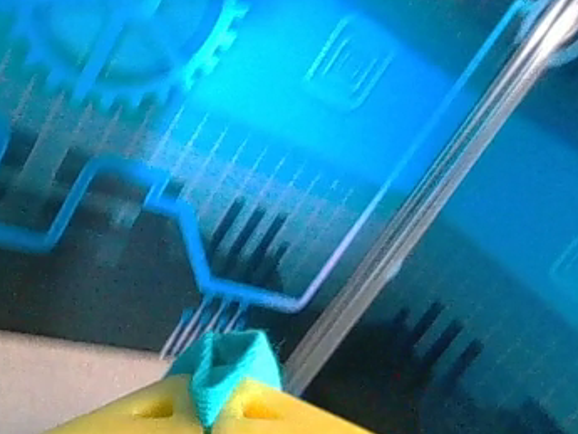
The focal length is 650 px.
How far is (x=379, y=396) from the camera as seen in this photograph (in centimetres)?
109.5

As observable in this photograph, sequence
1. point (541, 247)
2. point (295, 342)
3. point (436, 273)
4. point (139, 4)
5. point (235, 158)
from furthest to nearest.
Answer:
point (295, 342)
point (436, 273)
point (541, 247)
point (235, 158)
point (139, 4)

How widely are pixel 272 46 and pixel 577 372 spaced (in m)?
0.569

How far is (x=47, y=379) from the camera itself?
83.5 centimetres

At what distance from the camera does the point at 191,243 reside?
936 millimetres

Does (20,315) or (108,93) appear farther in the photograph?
(20,315)

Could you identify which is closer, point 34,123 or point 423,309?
point 34,123

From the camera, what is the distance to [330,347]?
117.6cm

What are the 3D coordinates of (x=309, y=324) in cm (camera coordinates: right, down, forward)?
(3.2, 18.6, 117.3)

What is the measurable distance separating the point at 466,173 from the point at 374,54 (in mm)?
281

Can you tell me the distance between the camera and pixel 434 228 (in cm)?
109.5

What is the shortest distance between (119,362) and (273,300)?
10.75 inches

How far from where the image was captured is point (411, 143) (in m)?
1.036

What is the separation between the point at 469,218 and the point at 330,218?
0.696 feet

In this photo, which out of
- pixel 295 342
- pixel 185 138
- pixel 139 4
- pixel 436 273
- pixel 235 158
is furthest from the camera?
pixel 295 342

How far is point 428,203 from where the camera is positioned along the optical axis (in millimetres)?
1086

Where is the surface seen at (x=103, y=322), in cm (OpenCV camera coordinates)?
(-27.0, 15.3, 93.1)

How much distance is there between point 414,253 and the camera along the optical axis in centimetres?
111.0

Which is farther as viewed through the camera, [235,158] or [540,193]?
[540,193]

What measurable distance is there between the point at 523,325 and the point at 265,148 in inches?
17.04

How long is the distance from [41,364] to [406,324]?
0.568 m

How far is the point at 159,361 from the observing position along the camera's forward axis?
3.370 feet

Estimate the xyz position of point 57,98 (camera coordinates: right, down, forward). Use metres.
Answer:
(-0.262, -0.135, 0.708)
